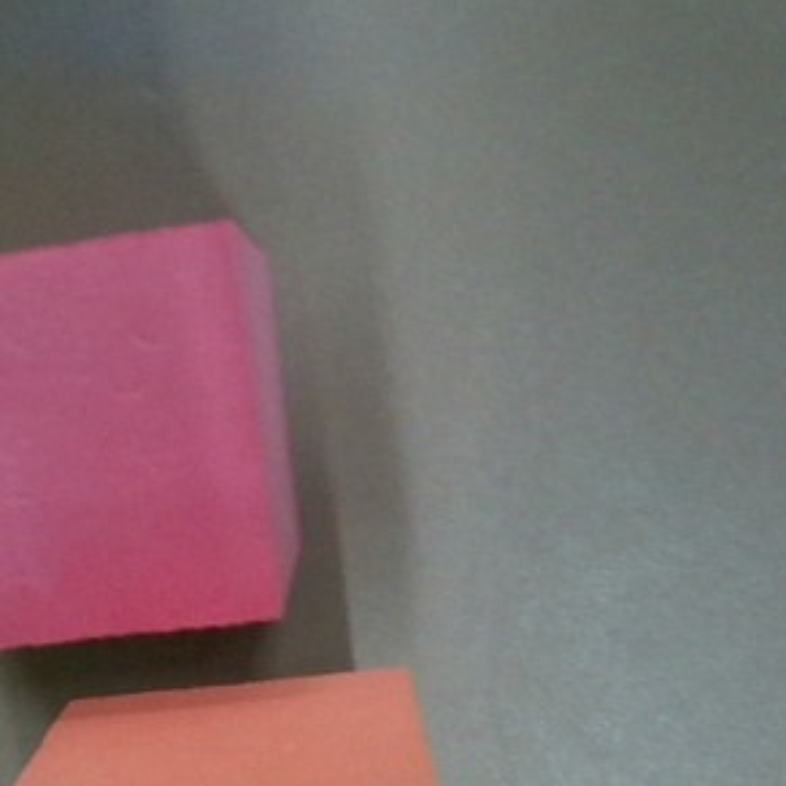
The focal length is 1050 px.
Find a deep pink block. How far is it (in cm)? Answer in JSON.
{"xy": [71, 406], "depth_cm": 15.3}
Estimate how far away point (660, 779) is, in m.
0.224
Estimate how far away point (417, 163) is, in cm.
20.4
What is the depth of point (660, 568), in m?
0.216
